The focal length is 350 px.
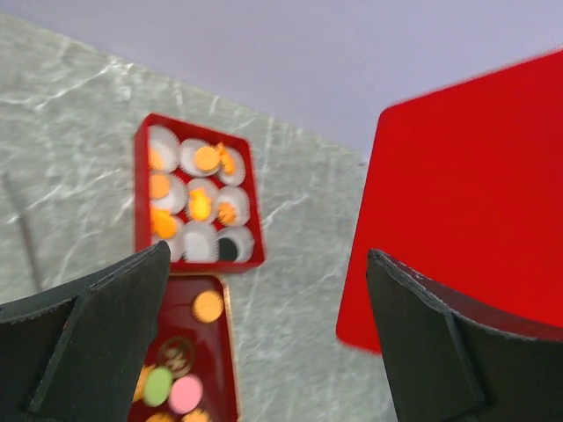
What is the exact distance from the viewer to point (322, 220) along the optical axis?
0.820 m

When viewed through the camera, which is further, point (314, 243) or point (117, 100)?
point (314, 243)

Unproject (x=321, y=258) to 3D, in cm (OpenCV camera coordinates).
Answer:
(9.2, 10.2, 76.9)

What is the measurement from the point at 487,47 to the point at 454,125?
0.571m

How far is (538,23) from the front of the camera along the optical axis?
66.6cm

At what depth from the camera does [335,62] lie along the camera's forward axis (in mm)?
700

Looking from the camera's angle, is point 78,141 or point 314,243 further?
point 314,243

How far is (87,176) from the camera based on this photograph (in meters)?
0.509

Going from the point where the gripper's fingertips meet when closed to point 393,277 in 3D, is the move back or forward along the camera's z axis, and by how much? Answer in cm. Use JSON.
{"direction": "back", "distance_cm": 3.6}

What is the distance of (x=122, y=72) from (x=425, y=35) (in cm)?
57.3

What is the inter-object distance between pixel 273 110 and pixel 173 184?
357mm

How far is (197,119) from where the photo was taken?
684 millimetres

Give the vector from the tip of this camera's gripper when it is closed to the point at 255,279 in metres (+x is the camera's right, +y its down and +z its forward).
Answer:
(-0.040, 0.104, 0.486)

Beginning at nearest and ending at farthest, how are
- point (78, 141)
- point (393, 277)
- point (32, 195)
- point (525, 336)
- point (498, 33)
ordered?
point (525, 336)
point (393, 277)
point (32, 195)
point (78, 141)
point (498, 33)

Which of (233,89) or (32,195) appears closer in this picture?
(32,195)

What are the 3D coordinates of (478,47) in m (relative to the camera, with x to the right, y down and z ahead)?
(0.409, -0.344, 0.704)

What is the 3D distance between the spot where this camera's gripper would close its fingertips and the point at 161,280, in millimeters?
45

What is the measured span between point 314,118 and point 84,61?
0.510 meters

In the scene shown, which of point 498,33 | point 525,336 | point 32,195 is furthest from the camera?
point 498,33

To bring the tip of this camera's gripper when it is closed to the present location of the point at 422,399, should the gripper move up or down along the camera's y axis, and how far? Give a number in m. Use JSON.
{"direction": "down", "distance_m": 0.032}

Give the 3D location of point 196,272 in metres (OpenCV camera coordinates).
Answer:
(-0.129, 0.091, 0.532)

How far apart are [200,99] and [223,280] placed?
374 millimetres

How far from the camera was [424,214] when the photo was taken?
0.287 metres

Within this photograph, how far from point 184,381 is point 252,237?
253 mm

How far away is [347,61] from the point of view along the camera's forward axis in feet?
2.302

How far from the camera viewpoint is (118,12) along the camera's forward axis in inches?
21.52

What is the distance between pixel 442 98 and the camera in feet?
1.019
